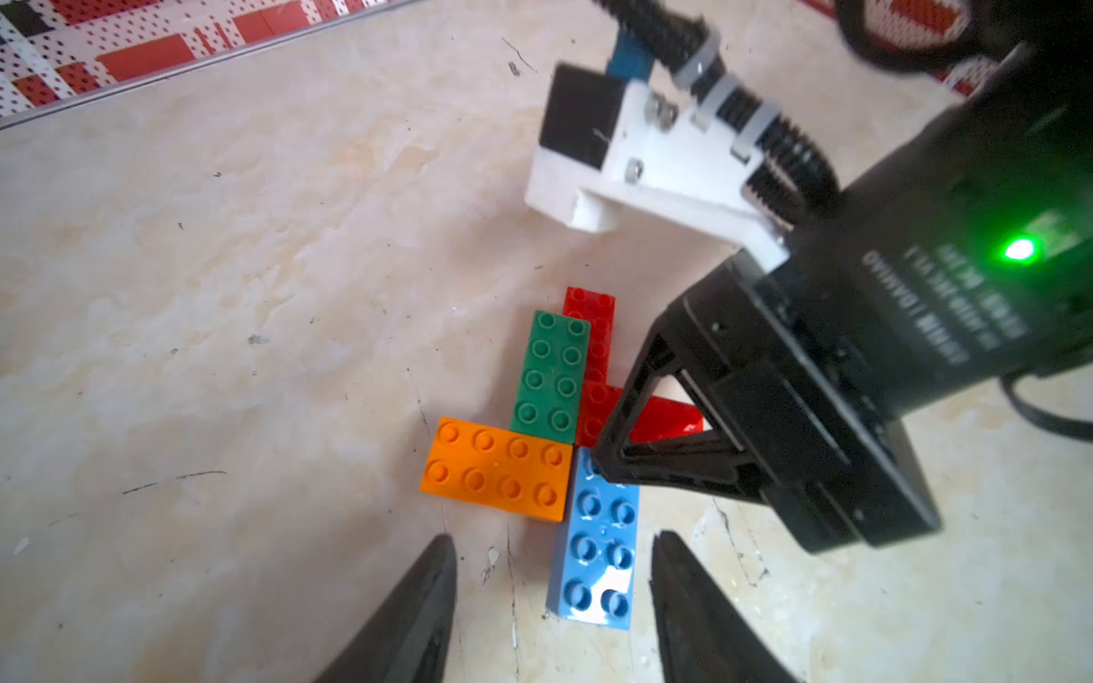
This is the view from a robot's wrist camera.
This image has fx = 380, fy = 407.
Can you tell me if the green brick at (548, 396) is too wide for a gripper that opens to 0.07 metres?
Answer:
no
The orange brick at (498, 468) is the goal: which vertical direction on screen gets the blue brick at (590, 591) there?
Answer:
up
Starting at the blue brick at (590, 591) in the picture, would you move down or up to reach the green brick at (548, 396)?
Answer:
up
